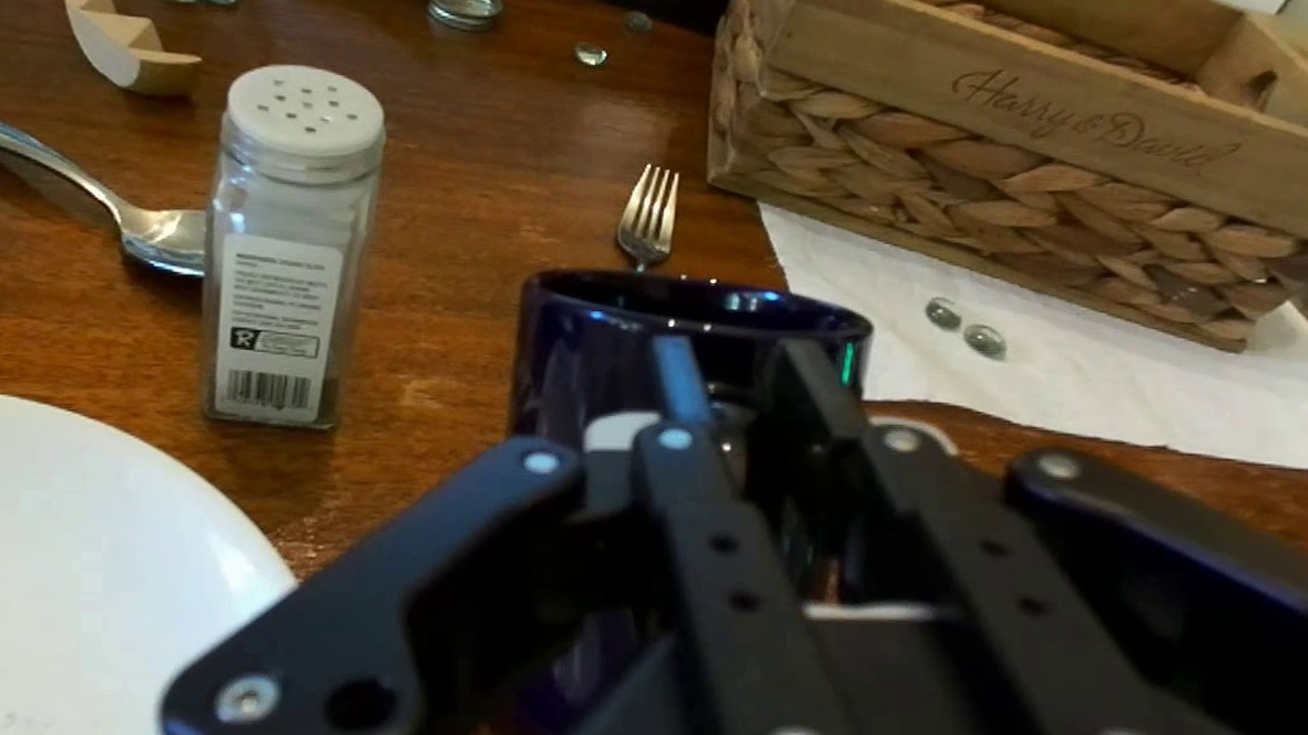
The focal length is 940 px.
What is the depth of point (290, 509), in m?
0.278
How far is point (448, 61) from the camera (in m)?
0.507
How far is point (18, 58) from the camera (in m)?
0.406
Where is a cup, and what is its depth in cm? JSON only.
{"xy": [571, 342], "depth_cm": 18.4}
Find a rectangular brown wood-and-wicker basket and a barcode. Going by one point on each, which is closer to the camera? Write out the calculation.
Rectangular brown wood-and-wicker basket: at (995, 102), depth ≈ 42.5 cm
Barcode: at (271, 389), depth ≈ 28.3 cm
Compare the depths: 28.3 < 42.5
Answer: barcode
